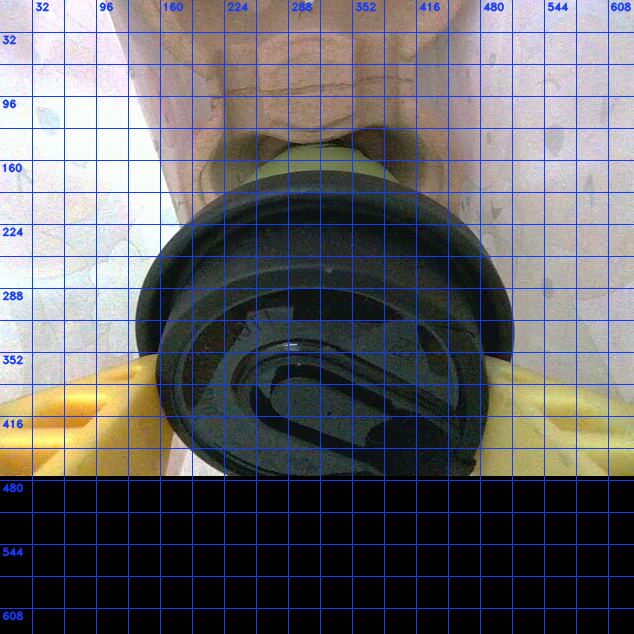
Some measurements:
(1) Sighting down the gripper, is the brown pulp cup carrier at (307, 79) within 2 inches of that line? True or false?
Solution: false
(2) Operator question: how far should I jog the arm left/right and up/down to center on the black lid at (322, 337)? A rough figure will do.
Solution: right 0 inches, up 1 inch
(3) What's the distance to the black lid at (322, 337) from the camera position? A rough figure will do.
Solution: 3 inches
